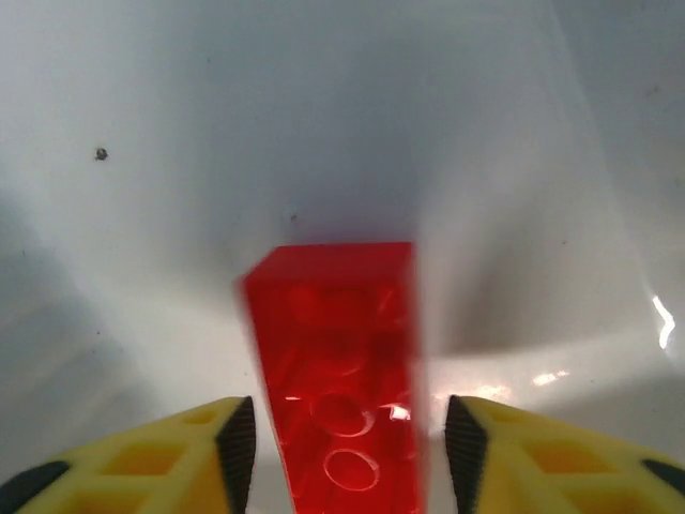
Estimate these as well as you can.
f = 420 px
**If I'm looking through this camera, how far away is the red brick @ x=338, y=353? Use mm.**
about 78 mm

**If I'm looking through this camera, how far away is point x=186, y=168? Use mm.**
about 98 mm

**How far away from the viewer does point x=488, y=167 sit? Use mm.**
about 85 mm

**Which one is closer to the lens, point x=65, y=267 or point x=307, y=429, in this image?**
point x=307, y=429

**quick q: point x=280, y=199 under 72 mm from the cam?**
no

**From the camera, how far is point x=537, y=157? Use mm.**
about 83 mm

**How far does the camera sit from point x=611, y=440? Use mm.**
about 68 mm

